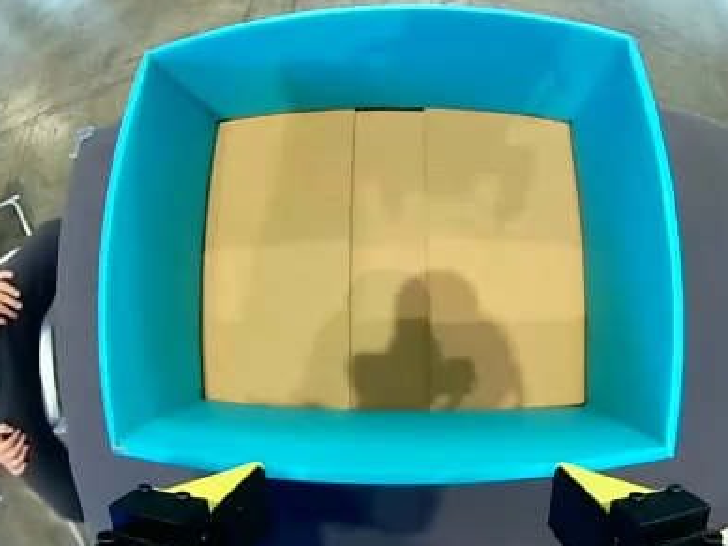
Query: Compute the depth of point column 220, row 312 in camera coordinates. Answer in a sentence.
Result: In camera coordinates, point column 220, row 312 has a depth of 35.5 centimeters.
Query: Looking at this photo, what's the depth of point column 597, row 79? Answer in a sentence.
Result: The distance from the camera to point column 597, row 79 is 25.9 centimeters.
Query: Estimate how far point column 710, row 408 lies from point column 597, row 79 in the physical scene. Answer in a sentence.
Result: The direct distance between point column 597, row 79 and point column 710, row 408 works out to 36.0 centimeters.
Query: Which one's further back, point column 124, row 381 or point column 710, row 408? Answer in a sentence.
Result: Of point column 124, row 381 and point column 710, row 408, the one farther from the camera is point column 710, row 408.
Query: Along the viewing direction, how far away is point column 665, row 477? Tell me briefly.
Result: Point column 665, row 477 sits 28.7 centimeters from the camera.
